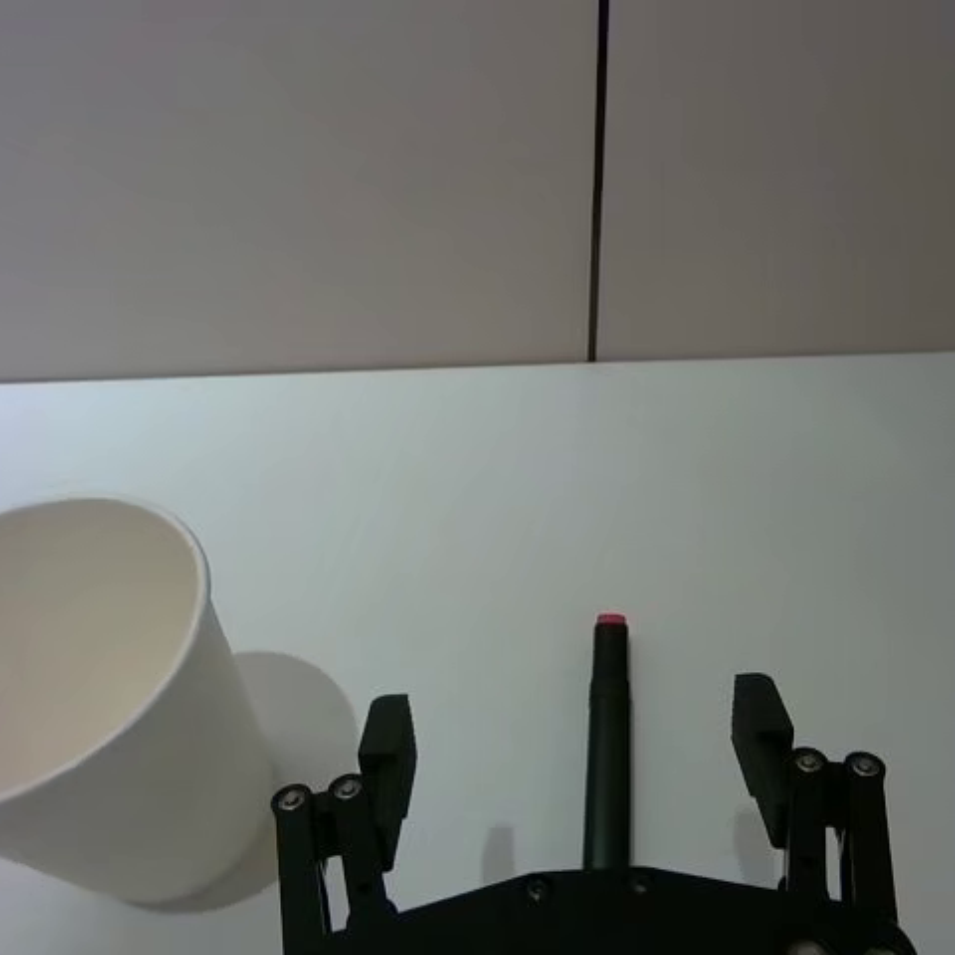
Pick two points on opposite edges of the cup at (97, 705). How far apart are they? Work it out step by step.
True size ≈ 12.3 cm
Edges: (97, 500), (97, 890)
Apparent size = 890 − 500 = 390 px
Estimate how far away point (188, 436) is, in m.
0.434
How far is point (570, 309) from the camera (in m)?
0.423
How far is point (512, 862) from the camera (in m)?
0.294
